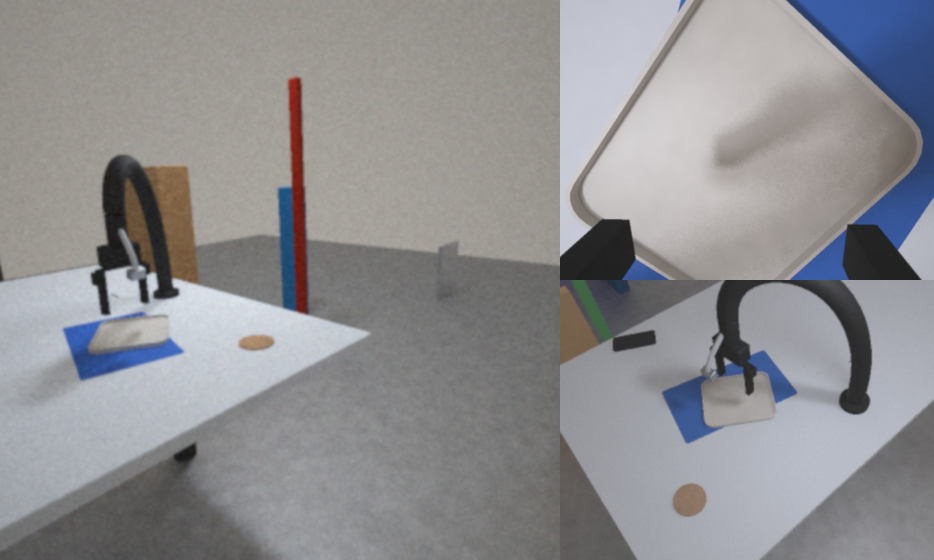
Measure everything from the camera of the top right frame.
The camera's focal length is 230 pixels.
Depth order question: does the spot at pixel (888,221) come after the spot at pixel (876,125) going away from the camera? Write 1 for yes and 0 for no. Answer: 1
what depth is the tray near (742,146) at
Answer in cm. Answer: around 16.7cm
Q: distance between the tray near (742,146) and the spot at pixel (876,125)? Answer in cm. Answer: around 9.6cm
